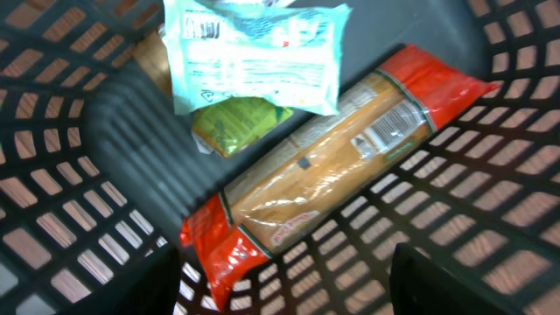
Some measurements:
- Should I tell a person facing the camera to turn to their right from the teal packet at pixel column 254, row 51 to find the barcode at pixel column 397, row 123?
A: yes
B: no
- B: no
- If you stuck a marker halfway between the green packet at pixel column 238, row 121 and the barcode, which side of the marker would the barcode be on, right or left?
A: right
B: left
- A: right
